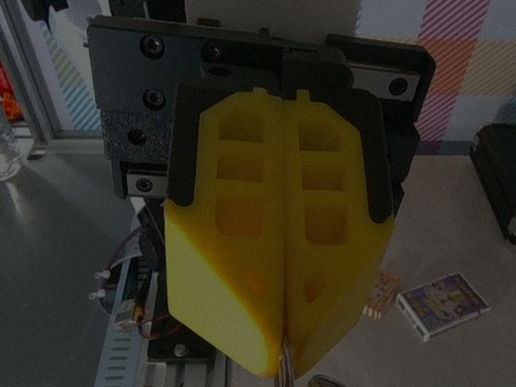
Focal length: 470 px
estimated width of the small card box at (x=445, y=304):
0.06 m
